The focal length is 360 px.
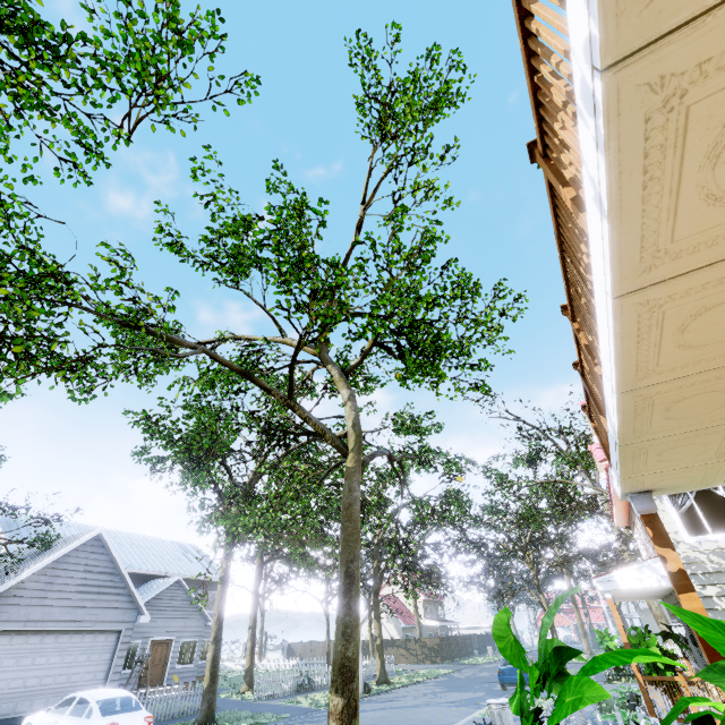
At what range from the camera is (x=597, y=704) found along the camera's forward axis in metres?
13.7

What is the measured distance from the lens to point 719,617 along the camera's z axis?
349 inches

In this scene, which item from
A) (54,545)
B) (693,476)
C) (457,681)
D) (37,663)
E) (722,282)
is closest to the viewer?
(722,282)

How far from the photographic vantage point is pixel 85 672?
1461cm

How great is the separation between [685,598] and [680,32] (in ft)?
15.8

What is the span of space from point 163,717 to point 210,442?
12.2 m

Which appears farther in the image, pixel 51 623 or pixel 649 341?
pixel 51 623

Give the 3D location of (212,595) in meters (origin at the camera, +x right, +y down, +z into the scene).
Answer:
(-11.83, 18.35, 28.58)

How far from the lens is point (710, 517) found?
487 inches

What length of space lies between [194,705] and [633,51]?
2321cm

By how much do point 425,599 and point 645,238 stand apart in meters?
59.4

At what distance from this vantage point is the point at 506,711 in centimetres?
976

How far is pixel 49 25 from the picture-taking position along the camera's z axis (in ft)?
19.0

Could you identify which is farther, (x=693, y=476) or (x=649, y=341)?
(x=693, y=476)

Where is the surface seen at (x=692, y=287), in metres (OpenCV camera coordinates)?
(1.51, -0.34, 1.65)

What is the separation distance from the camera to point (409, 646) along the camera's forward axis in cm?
4000

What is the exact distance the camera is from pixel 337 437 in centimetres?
915

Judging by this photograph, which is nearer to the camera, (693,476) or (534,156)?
(534,156)

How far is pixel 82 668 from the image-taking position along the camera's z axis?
14.6 metres

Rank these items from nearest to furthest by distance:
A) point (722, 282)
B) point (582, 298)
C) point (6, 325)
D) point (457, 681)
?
1. point (722, 282)
2. point (582, 298)
3. point (6, 325)
4. point (457, 681)

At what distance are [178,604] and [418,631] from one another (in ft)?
99.0

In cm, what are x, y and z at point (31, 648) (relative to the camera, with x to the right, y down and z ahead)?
(-1235, 1066, 1352)

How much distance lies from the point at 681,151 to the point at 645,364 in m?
1.34
